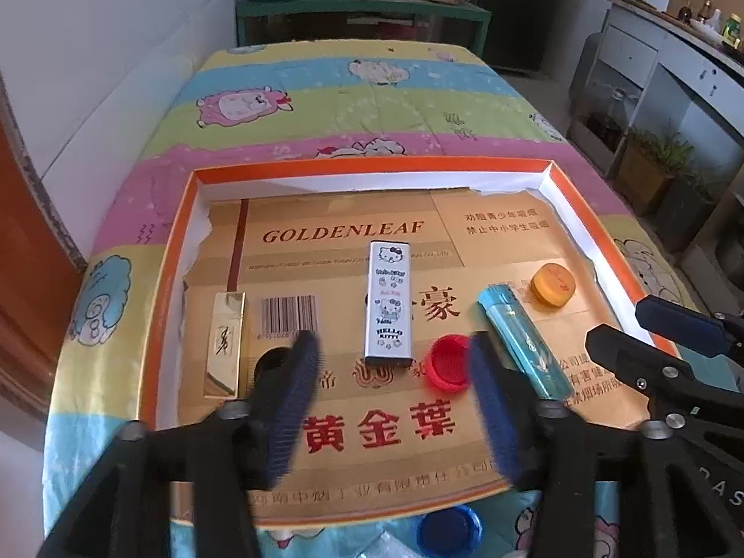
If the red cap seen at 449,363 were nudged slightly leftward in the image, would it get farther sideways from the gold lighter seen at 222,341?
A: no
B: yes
A
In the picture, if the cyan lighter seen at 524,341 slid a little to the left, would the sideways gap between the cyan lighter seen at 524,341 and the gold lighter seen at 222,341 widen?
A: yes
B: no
B
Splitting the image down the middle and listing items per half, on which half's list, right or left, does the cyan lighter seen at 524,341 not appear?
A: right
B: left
B
